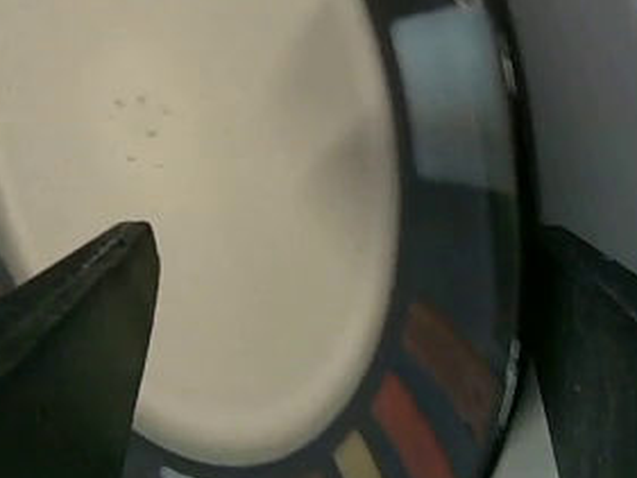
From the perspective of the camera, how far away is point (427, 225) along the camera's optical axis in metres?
0.15

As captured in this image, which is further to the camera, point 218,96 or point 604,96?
point 218,96

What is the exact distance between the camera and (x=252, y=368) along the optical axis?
203 mm

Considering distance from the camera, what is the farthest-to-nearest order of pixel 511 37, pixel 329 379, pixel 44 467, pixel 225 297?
pixel 225 297
pixel 329 379
pixel 511 37
pixel 44 467

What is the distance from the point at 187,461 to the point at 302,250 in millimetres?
69

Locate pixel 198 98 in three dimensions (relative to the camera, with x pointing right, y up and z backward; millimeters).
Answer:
(-26, 30, -190)

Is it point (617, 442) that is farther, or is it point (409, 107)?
point (409, 107)

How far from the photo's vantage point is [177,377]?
220mm

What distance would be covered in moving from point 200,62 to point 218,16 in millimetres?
12

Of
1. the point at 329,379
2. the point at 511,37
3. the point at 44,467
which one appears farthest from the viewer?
the point at 329,379

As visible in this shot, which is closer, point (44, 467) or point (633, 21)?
point (44, 467)

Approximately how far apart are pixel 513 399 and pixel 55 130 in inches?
5.63

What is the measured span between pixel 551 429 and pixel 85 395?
0.07 m

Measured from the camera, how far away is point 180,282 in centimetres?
21.2

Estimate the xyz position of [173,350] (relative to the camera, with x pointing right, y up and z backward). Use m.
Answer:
(-0.035, -0.026, -0.220)

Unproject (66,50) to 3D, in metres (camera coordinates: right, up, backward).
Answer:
(-0.062, 0.046, -0.217)

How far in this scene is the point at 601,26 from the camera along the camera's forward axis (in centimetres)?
13.2

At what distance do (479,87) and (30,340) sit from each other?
71mm

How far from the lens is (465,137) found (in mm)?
134

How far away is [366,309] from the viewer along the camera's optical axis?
169mm

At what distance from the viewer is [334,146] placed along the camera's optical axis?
16.5 cm

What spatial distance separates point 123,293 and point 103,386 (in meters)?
0.01

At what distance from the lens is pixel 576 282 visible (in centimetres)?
11.8
